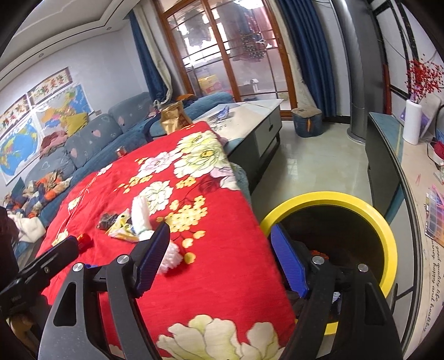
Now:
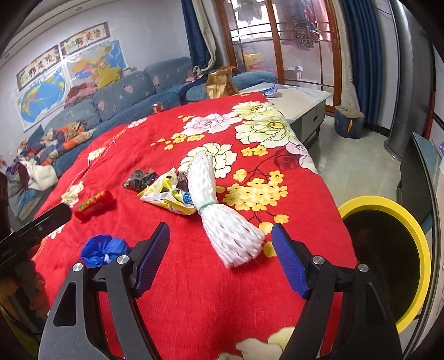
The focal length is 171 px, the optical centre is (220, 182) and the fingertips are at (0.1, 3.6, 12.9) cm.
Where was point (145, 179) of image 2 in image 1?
[110, 220]
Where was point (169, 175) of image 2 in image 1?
[123, 214]
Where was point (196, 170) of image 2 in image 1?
[134, 209]
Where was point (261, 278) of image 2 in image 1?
[183, 279]
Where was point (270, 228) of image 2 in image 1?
[190, 242]
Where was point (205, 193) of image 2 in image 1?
[140, 224]
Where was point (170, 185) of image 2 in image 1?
[124, 222]
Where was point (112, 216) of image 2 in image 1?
[91, 252]
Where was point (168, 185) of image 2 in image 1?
[123, 222]
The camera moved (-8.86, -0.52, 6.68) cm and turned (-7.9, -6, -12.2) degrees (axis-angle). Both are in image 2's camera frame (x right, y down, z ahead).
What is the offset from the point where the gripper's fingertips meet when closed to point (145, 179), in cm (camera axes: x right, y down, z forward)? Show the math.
In image 1: (110, 220)
Lens distortion: too large to triangulate
Depth ≈ 28.7 cm
Right of the camera ≈ -13.5 cm
Down from the camera ≈ -0.5 cm
Offset = (right, down, depth) − fingertips = (-13.5, -0.5, 28.7) − (0.1, 3.6, 12.9) = (-13.6, -4.1, 15.8) cm
Between the fingers? no
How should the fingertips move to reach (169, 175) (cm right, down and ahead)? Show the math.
In image 1: (123, 214)
Lens distortion: too large to triangulate
Depth ≈ 24.9 cm
Right of the camera ≈ -7.7 cm
Down from the camera ≈ -1.0 cm
Offset = (right, down, depth) − fingertips = (-7.7, -1.0, 24.9) − (0.1, 3.6, 12.9) = (-7.8, -4.6, 12.0) cm
Between the fingers? no
